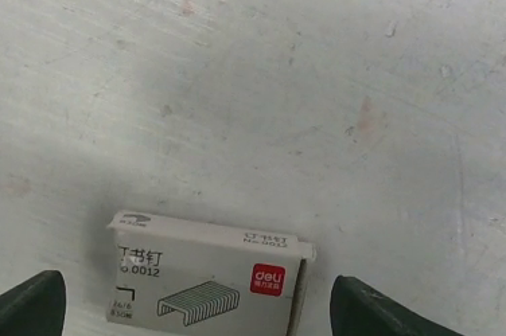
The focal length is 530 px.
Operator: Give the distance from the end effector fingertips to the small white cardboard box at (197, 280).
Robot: 0.6 cm.
